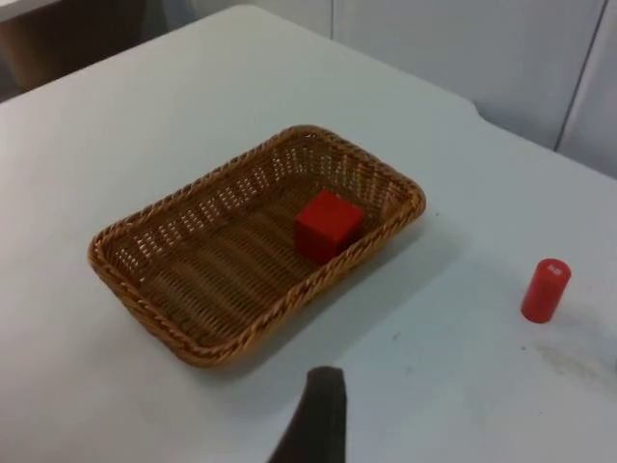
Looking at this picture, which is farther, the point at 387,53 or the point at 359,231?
the point at 387,53

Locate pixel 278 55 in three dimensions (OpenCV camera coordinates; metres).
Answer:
(-0.046, -0.301, 0.924)

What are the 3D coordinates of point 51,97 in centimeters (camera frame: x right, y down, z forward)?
(-36.5, -21.4, 84.6)

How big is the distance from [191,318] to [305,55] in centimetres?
53.6

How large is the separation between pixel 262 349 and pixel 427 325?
15.6 centimetres

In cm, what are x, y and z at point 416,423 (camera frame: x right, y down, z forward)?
(9.0, 14.5, 48.4)

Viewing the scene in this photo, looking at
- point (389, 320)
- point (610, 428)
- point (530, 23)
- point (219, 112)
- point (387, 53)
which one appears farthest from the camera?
point (387, 53)

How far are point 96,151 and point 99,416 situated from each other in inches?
15.02

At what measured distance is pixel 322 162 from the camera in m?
0.670

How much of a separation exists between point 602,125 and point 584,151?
0.043 metres

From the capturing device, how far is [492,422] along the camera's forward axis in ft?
1.588

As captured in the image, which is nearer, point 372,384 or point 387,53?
point 372,384

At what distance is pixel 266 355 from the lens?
53.3 cm

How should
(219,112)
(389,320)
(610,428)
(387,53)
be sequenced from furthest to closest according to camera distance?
(387,53) > (219,112) > (389,320) > (610,428)

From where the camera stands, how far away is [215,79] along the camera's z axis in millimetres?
875

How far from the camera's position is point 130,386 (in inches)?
20.16

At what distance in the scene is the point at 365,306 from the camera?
1.874 ft

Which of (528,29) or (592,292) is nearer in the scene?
(592,292)

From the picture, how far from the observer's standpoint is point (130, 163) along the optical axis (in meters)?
0.734

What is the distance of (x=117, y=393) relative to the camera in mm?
508

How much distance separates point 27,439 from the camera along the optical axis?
480mm

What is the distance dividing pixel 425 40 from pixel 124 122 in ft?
1.405

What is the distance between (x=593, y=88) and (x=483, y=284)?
28.9cm
